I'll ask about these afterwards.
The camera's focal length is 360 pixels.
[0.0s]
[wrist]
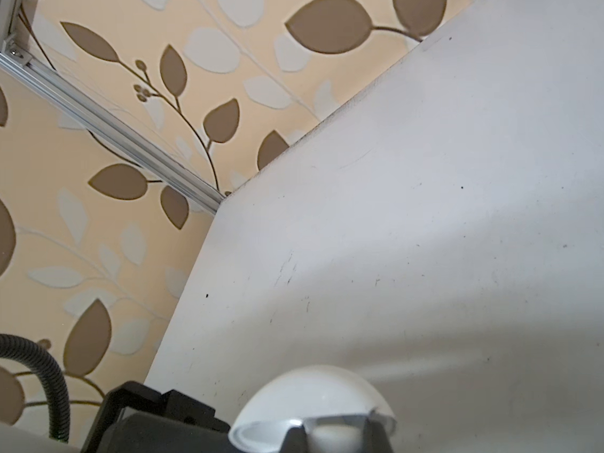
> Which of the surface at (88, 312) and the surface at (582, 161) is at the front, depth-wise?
The surface at (582, 161).
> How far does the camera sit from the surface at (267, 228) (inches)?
19.8 inches.
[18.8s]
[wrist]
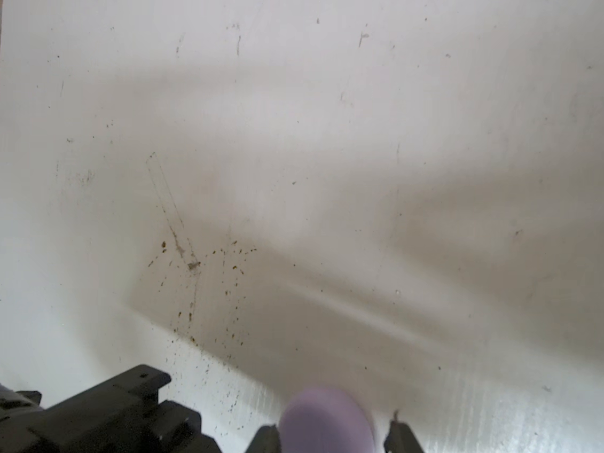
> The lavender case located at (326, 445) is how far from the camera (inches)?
6.2 inches.
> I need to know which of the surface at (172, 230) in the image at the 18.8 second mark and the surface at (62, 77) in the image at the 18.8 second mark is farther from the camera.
The surface at (62, 77) in the image at the 18.8 second mark.
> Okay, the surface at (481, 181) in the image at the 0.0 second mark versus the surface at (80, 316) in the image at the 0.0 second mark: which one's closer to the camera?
The surface at (481, 181) in the image at the 0.0 second mark.
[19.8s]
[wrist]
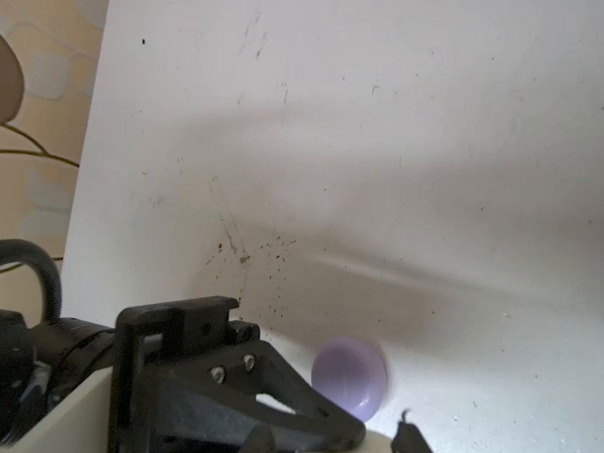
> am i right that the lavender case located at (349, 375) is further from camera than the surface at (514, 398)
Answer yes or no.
Yes.
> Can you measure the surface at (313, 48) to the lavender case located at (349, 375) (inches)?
8.9 inches.
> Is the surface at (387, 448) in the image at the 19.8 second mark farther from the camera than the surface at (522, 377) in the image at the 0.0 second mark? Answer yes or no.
No.
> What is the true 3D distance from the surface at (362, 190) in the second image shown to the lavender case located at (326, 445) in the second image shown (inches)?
4.3 inches.
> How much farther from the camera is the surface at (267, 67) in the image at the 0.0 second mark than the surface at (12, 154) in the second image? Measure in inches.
6.1 inches.
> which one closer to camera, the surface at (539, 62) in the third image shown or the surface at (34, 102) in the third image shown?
The surface at (539, 62) in the third image shown.
